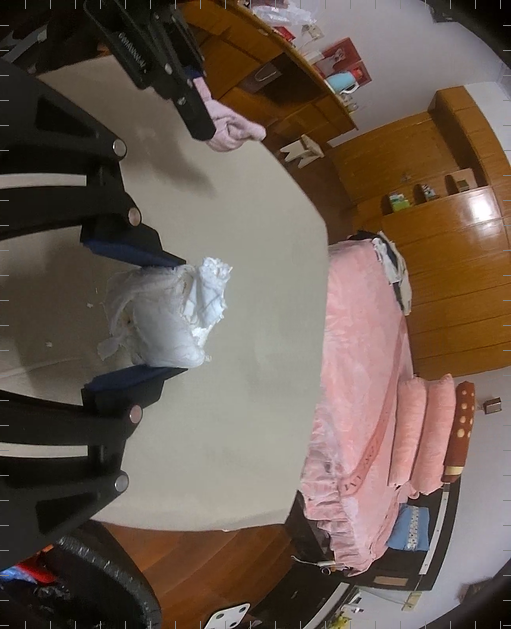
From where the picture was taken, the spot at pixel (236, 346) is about ten inches away.
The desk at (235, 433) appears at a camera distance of nine inches.
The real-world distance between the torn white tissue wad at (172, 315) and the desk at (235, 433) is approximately seven inches.
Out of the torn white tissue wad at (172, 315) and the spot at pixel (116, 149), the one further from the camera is the torn white tissue wad at (172, 315).
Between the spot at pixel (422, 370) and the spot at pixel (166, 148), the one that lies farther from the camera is the spot at pixel (422, 370).
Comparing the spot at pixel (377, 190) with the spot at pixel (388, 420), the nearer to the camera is the spot at pixel (388, 420).
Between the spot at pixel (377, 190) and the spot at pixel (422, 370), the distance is one hundred three inches.
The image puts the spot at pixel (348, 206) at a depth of one hundred thirteen inches.
